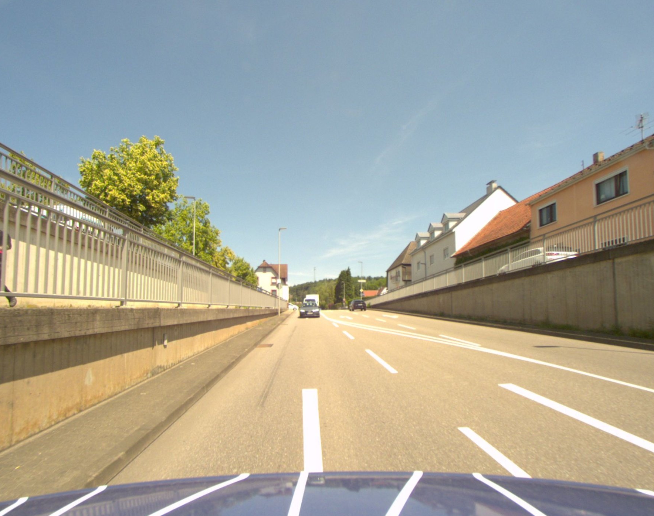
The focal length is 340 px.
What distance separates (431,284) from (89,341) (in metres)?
25.8

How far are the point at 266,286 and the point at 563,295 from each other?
63.6 m

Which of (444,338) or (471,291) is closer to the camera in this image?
(444,338)

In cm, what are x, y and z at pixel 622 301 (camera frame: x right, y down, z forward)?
(907, 141, 1098)

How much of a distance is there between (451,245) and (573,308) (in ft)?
88.0

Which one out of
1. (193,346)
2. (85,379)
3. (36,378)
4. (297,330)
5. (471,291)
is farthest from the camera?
(471,291)

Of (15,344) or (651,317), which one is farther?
(651,317)

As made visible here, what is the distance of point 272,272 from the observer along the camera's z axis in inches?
2890

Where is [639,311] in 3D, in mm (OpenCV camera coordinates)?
(9127, 1630, 10429)

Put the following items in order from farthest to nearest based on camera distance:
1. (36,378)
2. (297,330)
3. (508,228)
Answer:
(508,228), (297,330), (36,378)

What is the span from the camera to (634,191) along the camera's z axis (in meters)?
19.2

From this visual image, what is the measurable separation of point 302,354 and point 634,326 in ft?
32.6

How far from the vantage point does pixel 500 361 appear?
8344 mm

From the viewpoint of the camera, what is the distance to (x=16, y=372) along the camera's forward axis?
2975mm

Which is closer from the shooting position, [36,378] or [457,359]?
[36,378]

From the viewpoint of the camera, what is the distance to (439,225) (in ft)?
145

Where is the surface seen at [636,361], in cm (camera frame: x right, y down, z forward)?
(723, 248, 817)

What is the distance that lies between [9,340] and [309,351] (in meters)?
8.24

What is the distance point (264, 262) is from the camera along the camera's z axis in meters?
74.0

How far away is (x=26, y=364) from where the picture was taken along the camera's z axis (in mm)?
3098

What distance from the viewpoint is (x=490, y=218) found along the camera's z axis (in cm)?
3883

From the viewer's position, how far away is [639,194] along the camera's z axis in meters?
18.9

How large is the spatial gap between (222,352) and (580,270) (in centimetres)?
1268
